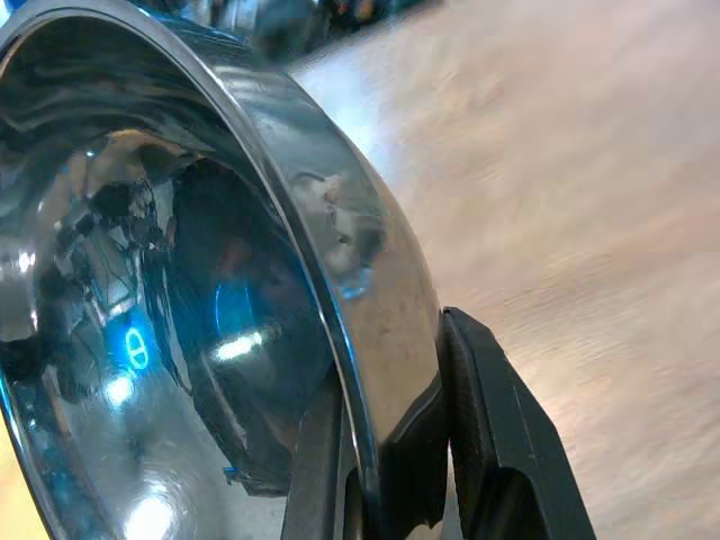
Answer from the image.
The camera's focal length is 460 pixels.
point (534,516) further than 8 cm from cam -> no
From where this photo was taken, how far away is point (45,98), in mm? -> Approximately 118 mm.
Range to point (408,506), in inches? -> It's 2.8 in away.
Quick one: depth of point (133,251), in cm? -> Roughly 15.7 cm.
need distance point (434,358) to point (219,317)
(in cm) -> Roughly 10.1 cm.
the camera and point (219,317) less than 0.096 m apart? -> no
